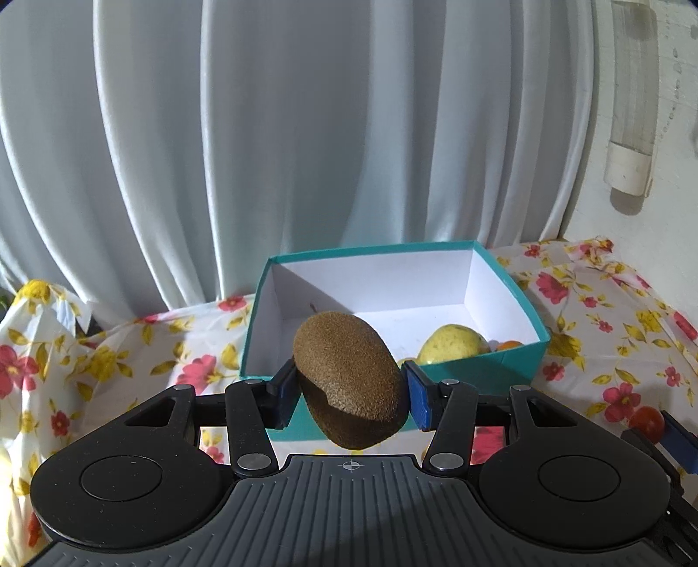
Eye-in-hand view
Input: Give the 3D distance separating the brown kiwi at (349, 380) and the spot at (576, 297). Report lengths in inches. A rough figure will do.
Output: 21in
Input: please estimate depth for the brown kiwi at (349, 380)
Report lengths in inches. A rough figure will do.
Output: 5in
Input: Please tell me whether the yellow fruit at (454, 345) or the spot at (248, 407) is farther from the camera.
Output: the yellow fruit at (454, 345)
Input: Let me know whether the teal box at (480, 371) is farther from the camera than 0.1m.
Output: yes
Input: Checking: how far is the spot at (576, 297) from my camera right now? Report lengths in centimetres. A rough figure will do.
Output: 48cm
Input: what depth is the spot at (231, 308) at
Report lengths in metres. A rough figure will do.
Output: 0.50m
